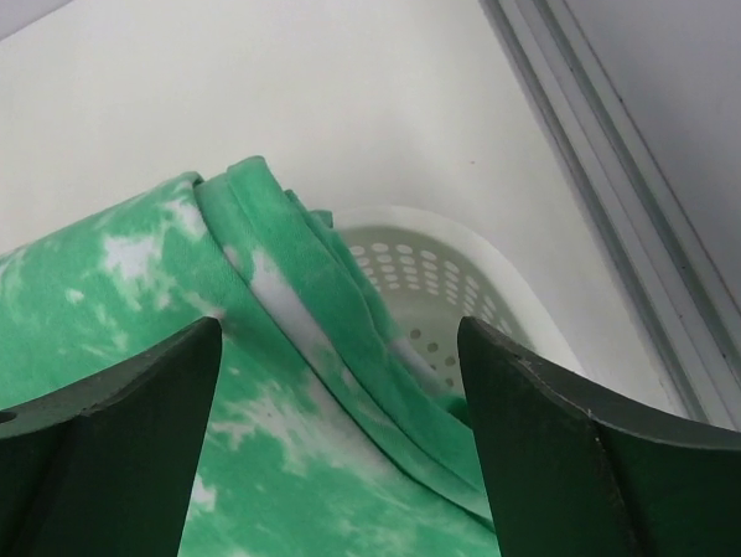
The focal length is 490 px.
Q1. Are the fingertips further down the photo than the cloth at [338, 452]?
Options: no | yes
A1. no

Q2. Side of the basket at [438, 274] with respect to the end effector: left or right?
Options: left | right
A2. right

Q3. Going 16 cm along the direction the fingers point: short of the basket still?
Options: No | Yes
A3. No

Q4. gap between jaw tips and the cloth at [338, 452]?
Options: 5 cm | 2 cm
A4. 5 cm

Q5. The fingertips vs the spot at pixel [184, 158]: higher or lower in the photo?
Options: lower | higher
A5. lower

